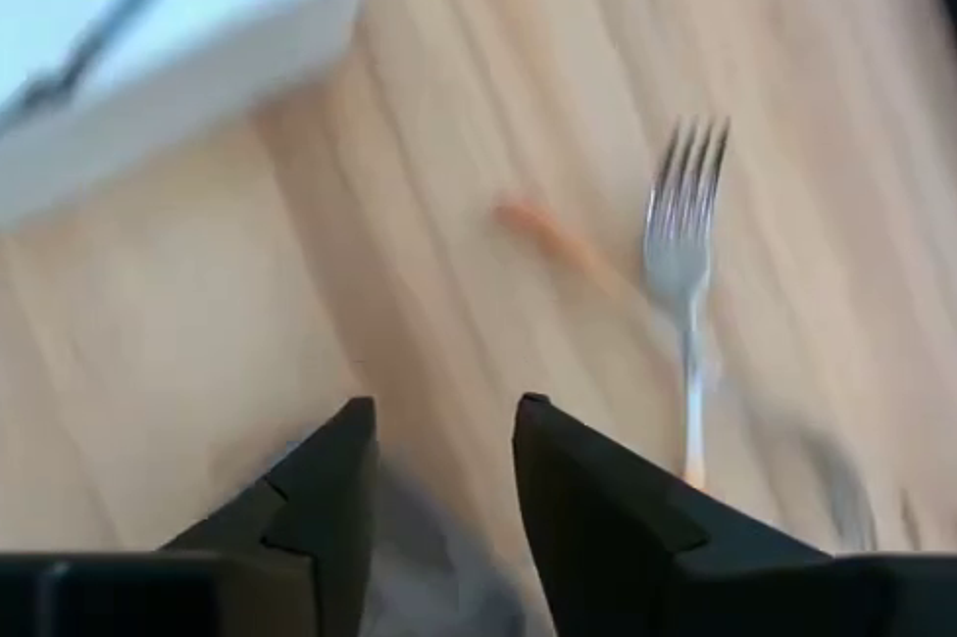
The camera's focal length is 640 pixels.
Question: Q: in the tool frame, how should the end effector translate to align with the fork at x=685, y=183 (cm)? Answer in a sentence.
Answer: Depth aside, aligning with the fork at x=685, y=183 needs a move of 10.7 cm right and 1.4 cm up.

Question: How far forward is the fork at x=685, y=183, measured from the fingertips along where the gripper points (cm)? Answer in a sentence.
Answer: The approach depth from the fingertips to the fork at x=685, y=183 is about 16.2 cm.

